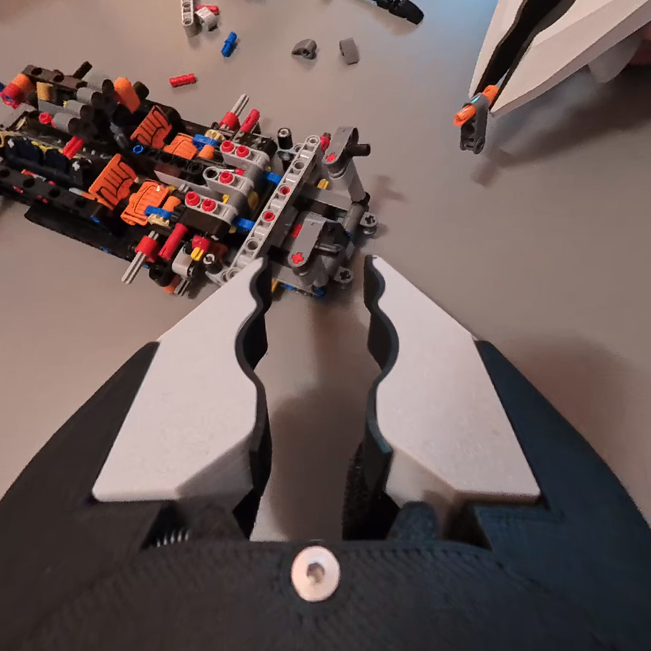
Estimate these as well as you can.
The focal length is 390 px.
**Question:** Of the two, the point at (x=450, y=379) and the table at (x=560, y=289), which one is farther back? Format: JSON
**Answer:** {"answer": "table at (x=560, y=289)"}

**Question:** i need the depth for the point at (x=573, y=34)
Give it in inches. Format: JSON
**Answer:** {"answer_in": 5.4}

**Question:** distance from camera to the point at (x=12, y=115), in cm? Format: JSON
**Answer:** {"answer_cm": 23.4}

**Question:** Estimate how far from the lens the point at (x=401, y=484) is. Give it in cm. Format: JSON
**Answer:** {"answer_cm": 7.1}

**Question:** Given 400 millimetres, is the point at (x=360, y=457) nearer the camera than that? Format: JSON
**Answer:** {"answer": true}

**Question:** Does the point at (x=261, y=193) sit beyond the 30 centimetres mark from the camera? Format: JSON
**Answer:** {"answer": false}

